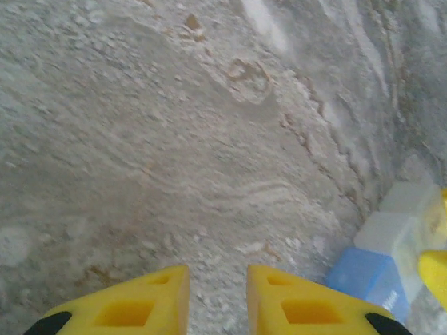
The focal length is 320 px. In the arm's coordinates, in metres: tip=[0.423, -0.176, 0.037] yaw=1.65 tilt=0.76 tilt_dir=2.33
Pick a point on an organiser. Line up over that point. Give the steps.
Organiser: pixel (370, 272)
Spot straight below the gripper: (186, 266)
Gap right in the image ~ 0.086 m
Gap up in the image ~ -0.015 m
Image right, in the arm's axes = (cos(yaw), sin(yaw)) = (cos(1.65), sin(1.65)) = (-0.079, 0.997)
Image up, in the arm's axes = (-sin(yaw), cos(yaw)) = (-0.997, -0.079)
Move = gap right * image right + gap up * image up = 0.086 * (-0.079, 0.997) + (-0.015) * (-0.997, -0.079) = (0.008, 0.087) m
New position = tip + move = (0.423, -0.176) + (0.008, 0.087) = (0.431, -0.089) m
Distance to move = sqrt(0.008**2 + 0.087**2) = 0.087 m
Already lined up (within 0.02 m)? 0.087 >= 0.02, so no
